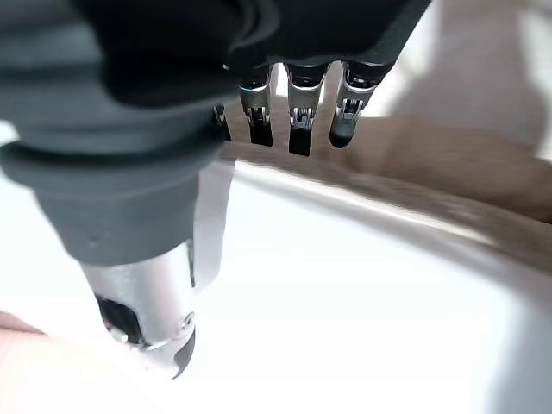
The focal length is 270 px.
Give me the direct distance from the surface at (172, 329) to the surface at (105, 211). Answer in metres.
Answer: 0.047 metres.
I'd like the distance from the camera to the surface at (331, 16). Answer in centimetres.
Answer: 6.3 centimetres.
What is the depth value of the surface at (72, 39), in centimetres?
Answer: 4.0 centimetres.
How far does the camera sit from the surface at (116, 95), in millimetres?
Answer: 44 millimetres.
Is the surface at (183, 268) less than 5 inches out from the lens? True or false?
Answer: True.
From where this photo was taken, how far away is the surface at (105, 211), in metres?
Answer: 0.061 metres.
